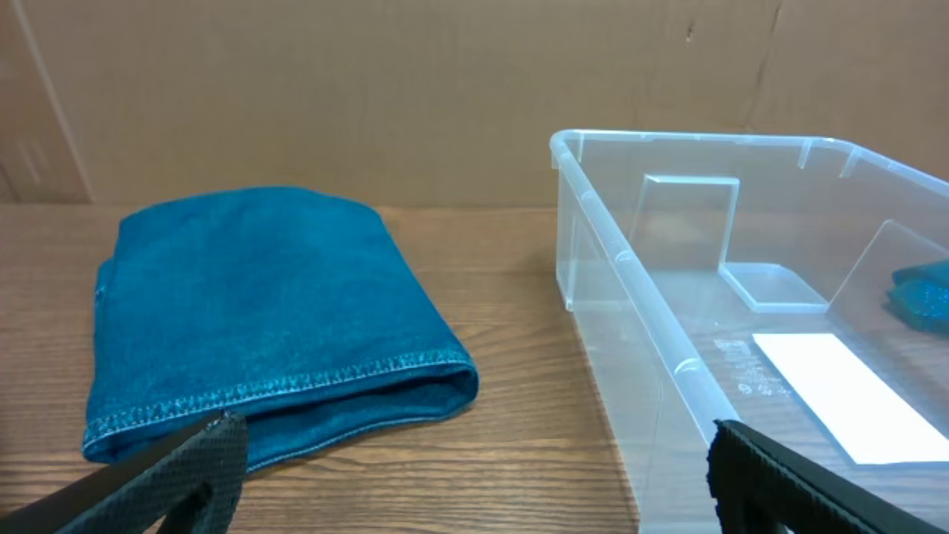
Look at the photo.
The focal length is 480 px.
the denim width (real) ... 9.7 inches
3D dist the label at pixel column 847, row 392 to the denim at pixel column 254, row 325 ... 16.3 inches
